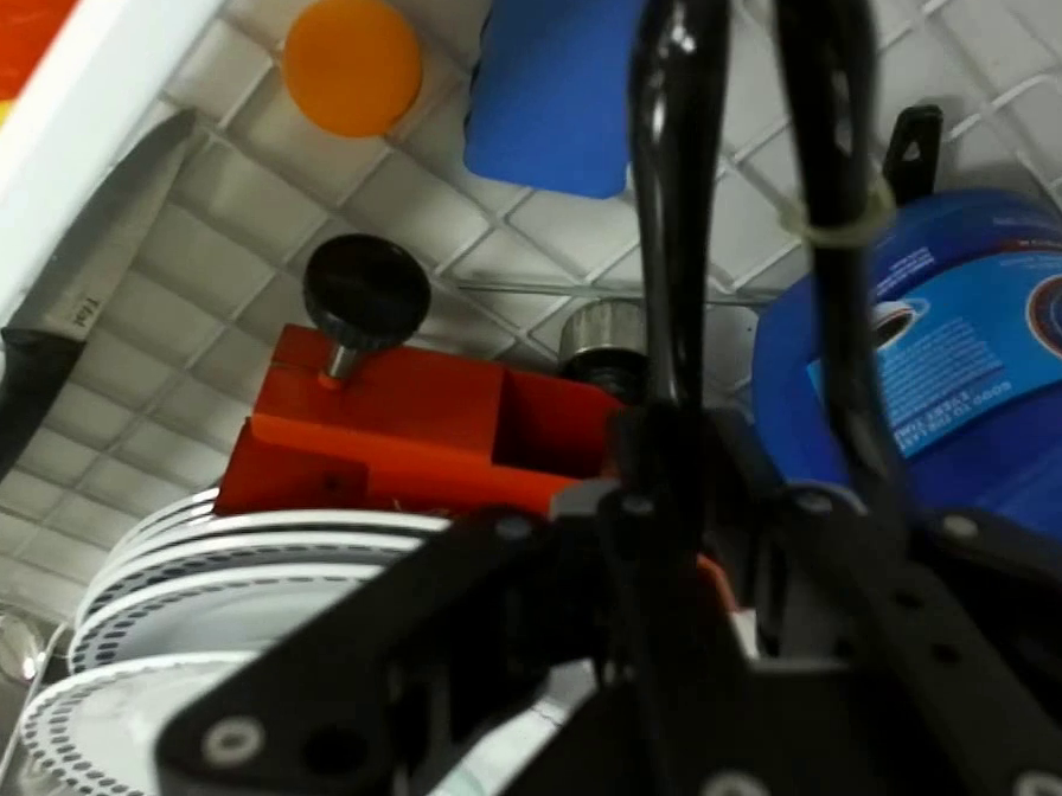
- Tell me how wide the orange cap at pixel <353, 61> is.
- 4.0 centimeters
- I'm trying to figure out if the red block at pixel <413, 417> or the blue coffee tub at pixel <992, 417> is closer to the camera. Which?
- the blue coffee tub
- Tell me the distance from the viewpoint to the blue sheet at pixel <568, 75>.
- 24.1 centimeters
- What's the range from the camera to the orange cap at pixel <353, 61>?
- 25.2 centimeters
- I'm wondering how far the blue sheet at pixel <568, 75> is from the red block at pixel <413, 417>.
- 11.9 centimeters
